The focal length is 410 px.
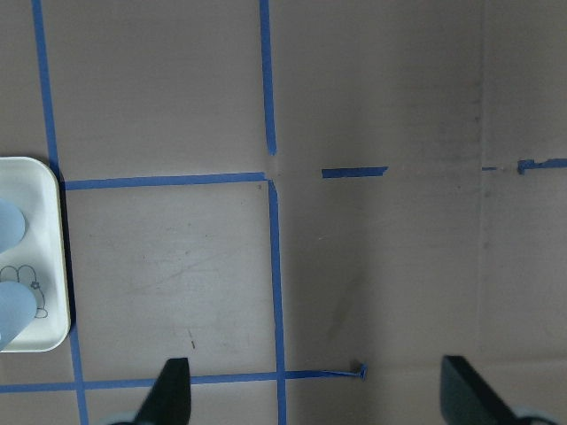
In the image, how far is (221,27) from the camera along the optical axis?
44.1 centimetres

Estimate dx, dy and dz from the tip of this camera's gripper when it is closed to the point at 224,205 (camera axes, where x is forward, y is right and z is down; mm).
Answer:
(306, -83, -66)

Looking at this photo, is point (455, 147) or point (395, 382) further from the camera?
point (395, 382)

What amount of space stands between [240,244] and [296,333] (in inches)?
4.95

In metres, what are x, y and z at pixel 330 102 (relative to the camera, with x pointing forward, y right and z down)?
(0.454, 0.048, -0.122)

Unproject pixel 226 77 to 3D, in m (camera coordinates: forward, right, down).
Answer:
(0.448, -0.066, -0.147)

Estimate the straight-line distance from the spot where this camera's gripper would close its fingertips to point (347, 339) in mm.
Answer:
349

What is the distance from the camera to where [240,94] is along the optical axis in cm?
45.0

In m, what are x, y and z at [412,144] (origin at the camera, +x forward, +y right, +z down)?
(0.462, 0.141, -0.076)

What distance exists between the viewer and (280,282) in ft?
1.57

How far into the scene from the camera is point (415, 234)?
475 mm

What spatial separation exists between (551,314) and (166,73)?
531mm

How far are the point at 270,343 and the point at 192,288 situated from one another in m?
0.11

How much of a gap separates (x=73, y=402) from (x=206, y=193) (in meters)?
0.30

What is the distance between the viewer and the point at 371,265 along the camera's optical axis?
0.48 m

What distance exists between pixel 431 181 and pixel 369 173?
7.2 centimetres

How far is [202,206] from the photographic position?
46.6 cm

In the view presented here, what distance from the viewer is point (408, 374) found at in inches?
19.62

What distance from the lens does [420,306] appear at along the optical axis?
0.49 meters

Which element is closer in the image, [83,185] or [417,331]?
[83,185]

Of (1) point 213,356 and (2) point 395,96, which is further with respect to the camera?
(1) point 213,356

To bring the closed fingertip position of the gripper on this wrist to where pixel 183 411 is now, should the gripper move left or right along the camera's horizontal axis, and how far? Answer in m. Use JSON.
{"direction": "left", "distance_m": 0.046}

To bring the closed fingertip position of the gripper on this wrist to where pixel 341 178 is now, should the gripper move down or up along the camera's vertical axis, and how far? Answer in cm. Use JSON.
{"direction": "up", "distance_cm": 9.7}

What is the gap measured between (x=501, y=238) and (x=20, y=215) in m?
0.55

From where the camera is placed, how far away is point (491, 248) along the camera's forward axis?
1.575 feet
